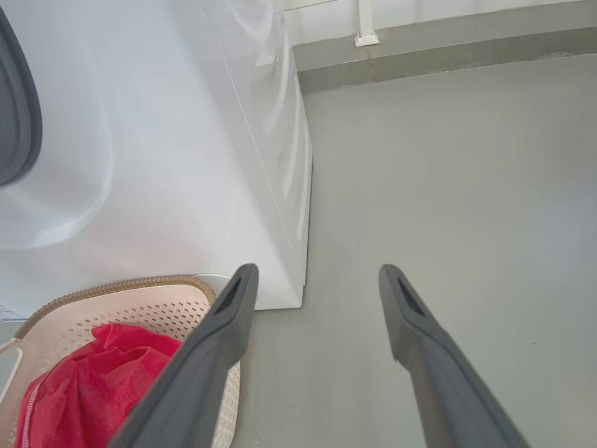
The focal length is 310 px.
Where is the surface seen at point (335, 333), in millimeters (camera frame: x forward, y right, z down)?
(429, 51, 153)

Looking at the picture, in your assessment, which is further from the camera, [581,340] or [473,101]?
[473,101]

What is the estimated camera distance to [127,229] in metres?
0.332

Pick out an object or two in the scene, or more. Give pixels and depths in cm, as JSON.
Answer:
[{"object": "basket", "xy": [116, 292], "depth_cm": 40.6}, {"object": "grey skirting", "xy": [469, 56], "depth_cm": 84.0}]

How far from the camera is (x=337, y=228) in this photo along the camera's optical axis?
1.831 feet

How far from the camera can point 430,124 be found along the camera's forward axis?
70.5cm

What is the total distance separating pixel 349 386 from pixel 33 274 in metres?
0.448

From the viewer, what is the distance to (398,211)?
553 mm

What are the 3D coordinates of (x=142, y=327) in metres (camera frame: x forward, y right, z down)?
(0.446, -0.225, 0.149)

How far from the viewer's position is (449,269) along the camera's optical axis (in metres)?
0.454

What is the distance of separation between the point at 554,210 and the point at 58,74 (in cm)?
64.9

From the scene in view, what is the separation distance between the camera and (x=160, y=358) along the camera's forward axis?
39.4cm

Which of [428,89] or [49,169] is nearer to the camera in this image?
[49,169]

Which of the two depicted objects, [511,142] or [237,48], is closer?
[237,48]

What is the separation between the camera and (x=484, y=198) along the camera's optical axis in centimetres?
52.6

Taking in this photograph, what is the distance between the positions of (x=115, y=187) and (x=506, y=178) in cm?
60.8

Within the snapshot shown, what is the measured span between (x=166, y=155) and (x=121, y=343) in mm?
283

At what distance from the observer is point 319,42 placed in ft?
3.183
